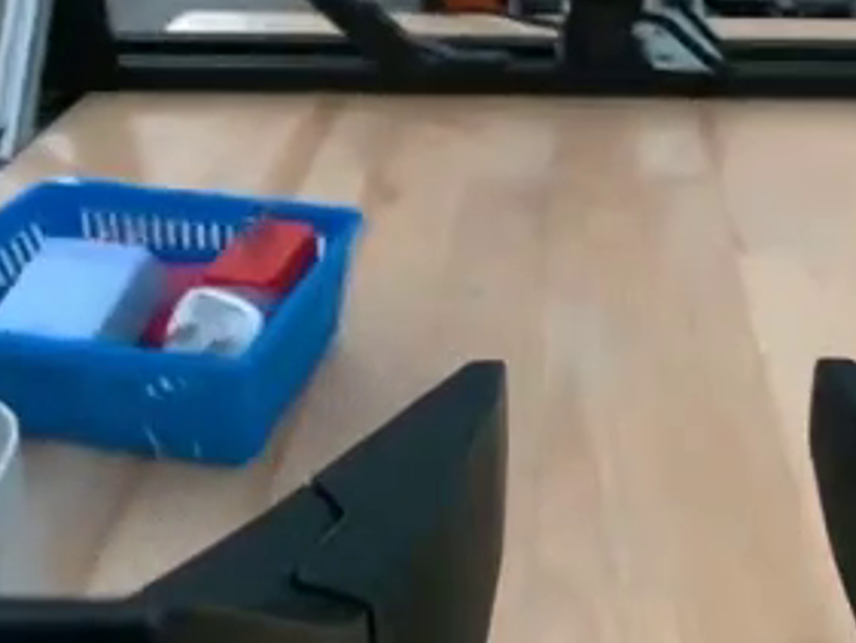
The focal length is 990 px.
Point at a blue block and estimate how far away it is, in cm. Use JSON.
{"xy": [86, 287], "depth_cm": 35.7}
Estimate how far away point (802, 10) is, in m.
2.28
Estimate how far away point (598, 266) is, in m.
0.48
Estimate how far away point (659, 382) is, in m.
0.40
